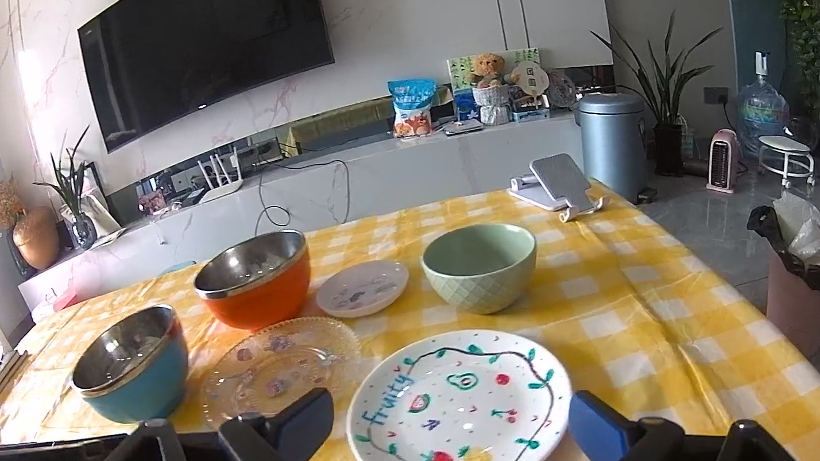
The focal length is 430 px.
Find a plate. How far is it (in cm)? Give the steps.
Pixel: (457, 414)
Edge pixels: (350, 446), (569, 383)
Size in pixels = sqrt((569 - 350)^2 + (446 - 383)^2) = 228 px
Actual size ≈ 14.1 cm
Distance = focal length * actual size / size in pixels = 430 * 14.1 / 228 = 26.6 cm
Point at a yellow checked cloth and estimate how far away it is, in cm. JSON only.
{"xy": [646, 329], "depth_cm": 29.9}
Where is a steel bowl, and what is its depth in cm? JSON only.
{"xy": [132, 373], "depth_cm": 25.8}
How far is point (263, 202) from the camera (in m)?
1.536
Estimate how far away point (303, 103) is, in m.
1.595
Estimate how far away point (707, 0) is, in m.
1.446
